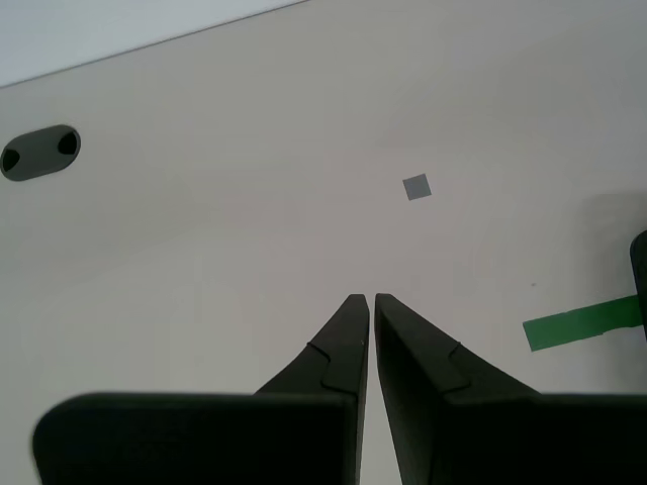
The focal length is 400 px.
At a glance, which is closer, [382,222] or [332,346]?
[332,346]

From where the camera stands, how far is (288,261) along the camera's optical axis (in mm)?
386

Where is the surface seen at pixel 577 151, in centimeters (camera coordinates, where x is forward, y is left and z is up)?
(37.1, -23.3, 8.9)

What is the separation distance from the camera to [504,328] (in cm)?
34.6

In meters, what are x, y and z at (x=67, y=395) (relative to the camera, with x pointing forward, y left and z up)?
(0.385, 0.261, -0.149)

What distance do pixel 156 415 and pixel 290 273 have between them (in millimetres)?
351

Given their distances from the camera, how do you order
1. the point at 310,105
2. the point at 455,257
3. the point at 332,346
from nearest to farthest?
1. the point at 332,346
2. the point at 455,257
3. the point at 310,105

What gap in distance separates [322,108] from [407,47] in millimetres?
112

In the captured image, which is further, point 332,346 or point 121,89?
point 121,89

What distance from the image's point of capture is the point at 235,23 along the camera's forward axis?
17.96 inches

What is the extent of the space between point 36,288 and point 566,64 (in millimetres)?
594

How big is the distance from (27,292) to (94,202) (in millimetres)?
117

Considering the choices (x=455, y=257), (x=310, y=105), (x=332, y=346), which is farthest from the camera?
(x=310, y=105)

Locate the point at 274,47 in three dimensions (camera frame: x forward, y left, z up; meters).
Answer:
(0.443, 0.065, 0.222)

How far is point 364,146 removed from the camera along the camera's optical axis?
15.81 inches

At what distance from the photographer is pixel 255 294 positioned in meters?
0.384

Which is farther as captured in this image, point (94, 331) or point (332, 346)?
point (94, 331)

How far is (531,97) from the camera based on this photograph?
389 millimetres

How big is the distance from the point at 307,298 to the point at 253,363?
3.11 inches

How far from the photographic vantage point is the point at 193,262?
39.9 cm

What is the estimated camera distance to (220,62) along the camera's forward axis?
1.470 ft

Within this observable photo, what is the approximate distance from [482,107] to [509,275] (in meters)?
0.170

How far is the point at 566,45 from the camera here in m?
0.397
